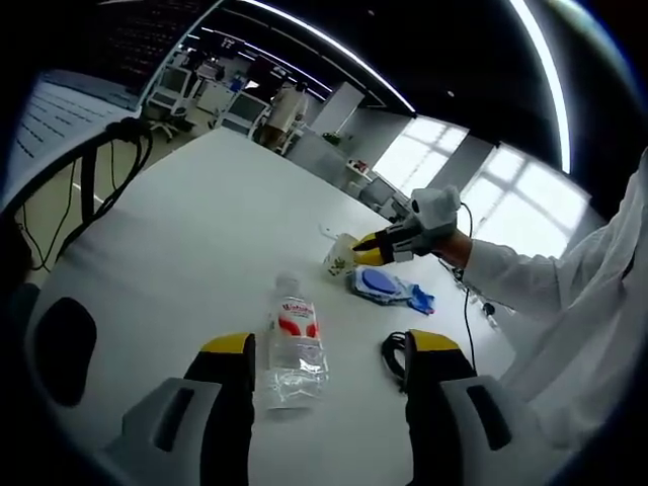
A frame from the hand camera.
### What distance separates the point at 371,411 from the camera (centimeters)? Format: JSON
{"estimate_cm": 21.2}

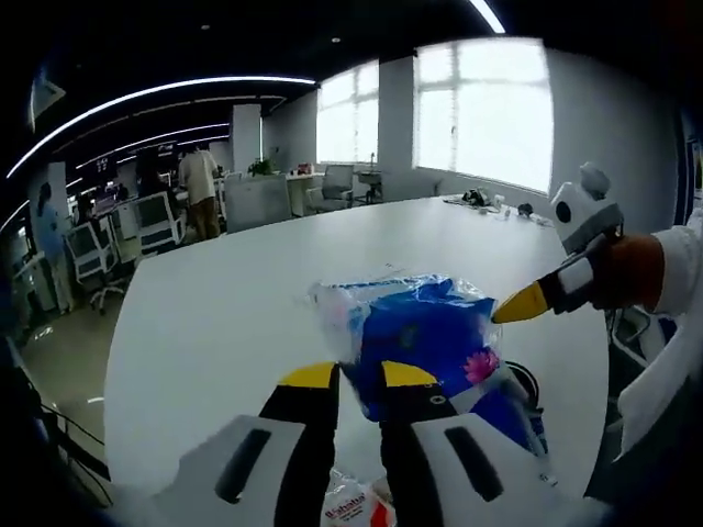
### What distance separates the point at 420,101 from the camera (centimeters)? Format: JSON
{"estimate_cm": 238.7}

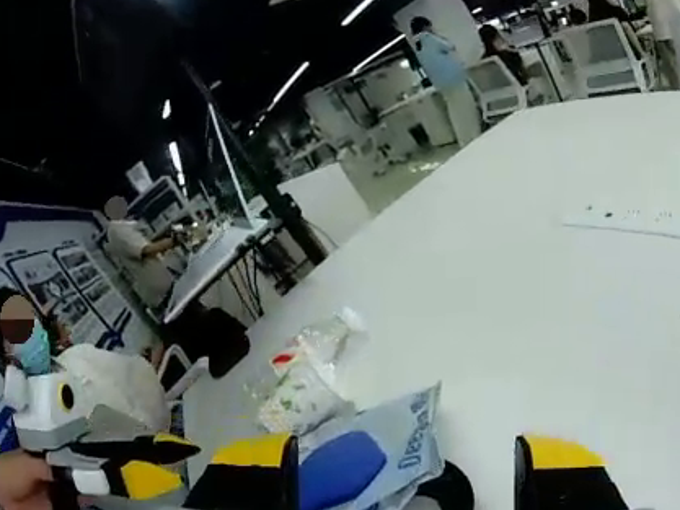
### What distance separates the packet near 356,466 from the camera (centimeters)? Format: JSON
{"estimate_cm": 21.3}

